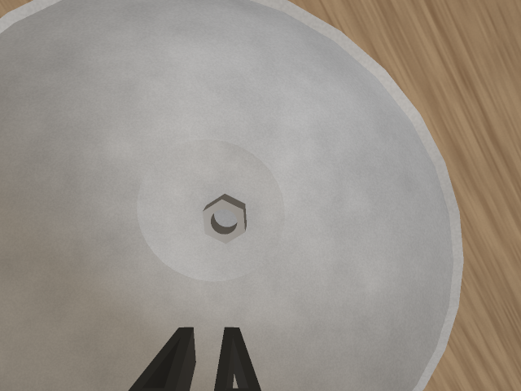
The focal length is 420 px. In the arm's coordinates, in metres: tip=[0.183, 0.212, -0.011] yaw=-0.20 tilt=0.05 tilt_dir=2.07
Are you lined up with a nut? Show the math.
Nut: pixel (221, 230)
Going straight down, the gripper lands at: (240, 233)
Gap right in the picture ≈ -0.010 m
Gap up in the picture ≈ 0.000 m
Picture right, in the arm's axes = (cos(yaw), sin(yaw)) = (cos(-0.20), sin(-0.20)) = (0.980, -0.199)
Picture up, in the arm's axes = (-sin(yaw), cos(yaw)) = (0.199, 0.980)
Move = gap right * picture right + gap up * picture up = -0.010 * (0.980, -0.199) + 0.000 * (0.199, 0.980) = (-0.010, 0.002) m
Target = tip + move = (0.183, 0.212) + (-0.010, 0.002) = (0.173, 0.214) m
Length of the move = sqrt((-0.010)^2 + 0.002^2) = 0.010 m
Lined up (within 0.02 m)? 0.010 < 0.02, so yes
